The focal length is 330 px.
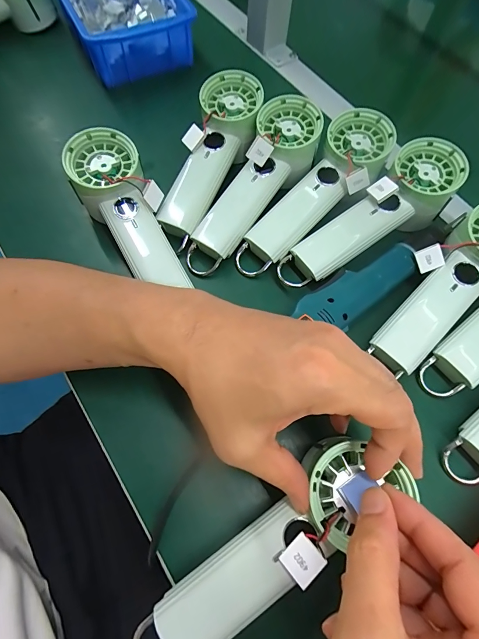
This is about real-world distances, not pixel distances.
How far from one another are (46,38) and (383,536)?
2.218ft

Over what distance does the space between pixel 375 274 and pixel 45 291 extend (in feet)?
0.842

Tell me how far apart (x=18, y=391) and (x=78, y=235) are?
0.911 metres

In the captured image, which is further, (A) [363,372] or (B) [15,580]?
(B) [15,580]

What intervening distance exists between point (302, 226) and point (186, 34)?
289 millimetres

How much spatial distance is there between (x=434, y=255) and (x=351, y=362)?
182mm

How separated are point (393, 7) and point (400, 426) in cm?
127.0

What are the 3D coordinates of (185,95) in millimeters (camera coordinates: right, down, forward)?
(-70, -287, 430)

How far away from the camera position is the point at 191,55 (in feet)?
1.382

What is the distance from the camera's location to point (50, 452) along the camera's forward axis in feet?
1.184

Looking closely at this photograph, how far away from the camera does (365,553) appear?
0.153 m

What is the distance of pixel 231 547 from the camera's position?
215 millimetres

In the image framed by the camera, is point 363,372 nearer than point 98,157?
Yes

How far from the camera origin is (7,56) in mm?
446

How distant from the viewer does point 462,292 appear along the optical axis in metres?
0.280

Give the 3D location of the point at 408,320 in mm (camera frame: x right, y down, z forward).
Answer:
(140, 1, 276)

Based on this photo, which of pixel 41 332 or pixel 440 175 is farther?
pixel 440 175

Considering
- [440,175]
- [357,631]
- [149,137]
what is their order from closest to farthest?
[357,631], [440,175], [149,137]

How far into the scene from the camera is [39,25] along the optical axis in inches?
17.37

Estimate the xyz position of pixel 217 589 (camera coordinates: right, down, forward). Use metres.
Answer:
(-0.013, 0.163, 0.202)

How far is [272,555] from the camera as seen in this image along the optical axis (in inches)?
7.98

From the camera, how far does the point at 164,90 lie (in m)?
0.426

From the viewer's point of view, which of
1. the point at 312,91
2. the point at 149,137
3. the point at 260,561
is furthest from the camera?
the point at 312,91
